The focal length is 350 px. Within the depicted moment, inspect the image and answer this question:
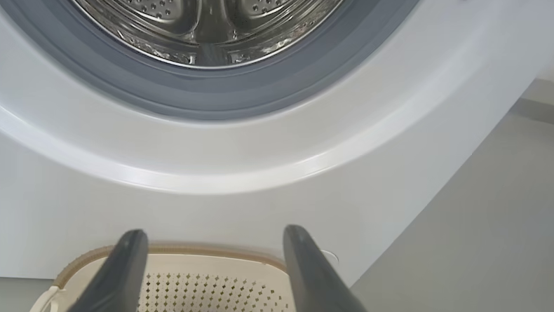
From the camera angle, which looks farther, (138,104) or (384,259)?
(384,259)

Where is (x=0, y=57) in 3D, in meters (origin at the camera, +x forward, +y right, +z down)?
(0.224, -0.198, -0.072)

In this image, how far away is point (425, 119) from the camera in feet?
1.098

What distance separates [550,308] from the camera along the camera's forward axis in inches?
26.32

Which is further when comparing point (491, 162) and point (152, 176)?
point (491, 162)

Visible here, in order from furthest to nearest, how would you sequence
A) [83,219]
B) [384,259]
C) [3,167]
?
[384,259] → [83,219] → [3,167]

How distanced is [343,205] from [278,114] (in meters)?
0.144

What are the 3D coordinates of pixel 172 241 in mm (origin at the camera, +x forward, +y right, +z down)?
(390, -122, 102)

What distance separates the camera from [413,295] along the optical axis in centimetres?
59.5

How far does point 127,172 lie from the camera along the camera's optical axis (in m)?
0.318

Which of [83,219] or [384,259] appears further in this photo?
[384,259]

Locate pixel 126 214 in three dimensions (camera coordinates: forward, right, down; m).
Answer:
(0.346, -0.159, 0.063)

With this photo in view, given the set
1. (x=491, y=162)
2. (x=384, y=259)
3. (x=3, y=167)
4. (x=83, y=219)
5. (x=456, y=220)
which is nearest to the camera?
(x=3, y=167)

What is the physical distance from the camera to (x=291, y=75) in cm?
29.3

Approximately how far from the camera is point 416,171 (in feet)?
1.256

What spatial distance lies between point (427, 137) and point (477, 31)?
0.322 feet

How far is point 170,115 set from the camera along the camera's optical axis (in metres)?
0.295

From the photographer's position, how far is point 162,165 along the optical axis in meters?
0.330

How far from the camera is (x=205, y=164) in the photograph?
340 millimetres

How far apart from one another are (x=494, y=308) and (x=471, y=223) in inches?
7.89

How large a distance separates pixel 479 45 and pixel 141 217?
1.127ft

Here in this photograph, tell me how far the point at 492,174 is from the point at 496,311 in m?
0.440
